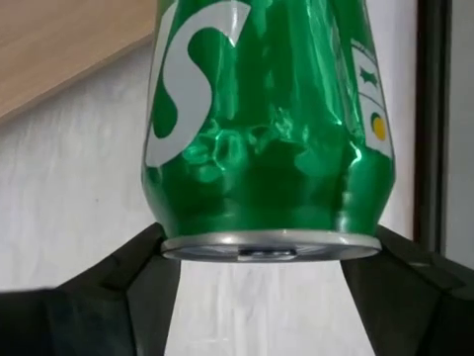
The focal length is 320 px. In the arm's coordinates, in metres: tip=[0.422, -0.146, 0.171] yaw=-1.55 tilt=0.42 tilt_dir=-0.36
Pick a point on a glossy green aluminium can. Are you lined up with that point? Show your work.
Glossy green aluminium can: at (267, 129)
Going straight down, the gripper lands at: (260, 232)
Gap right in the image ≈ -0.008 m (measured parallel to the ground, though from here the point appears right of the landing spot)
Gap up in the image ≈ 0.028 m
Image right, in the arm's axes = (cos(yaw), sin(yaw)) = (cos(-1.55), sin(-1.55)) = (0.021, -1.000)
Image up, in the arm's axes = (-sin(yaw), cos(yaw)) = (1.000, 0.021)
Move = gap right × image right + gap up × image up = -0.008 × (0.021, -1.000) + 0.028 × (1.000, 0.021) = (0.028, 0.009) m
Target = tip + move = (0.422, -0.146) + (0.028, 0.009) = (0.450, -0.137) m
Distance to move = √(0.028² + 0.009²) = 0.029 m
Lined up (within 0.02 m)? 0.029 ≥ 0.02, so no
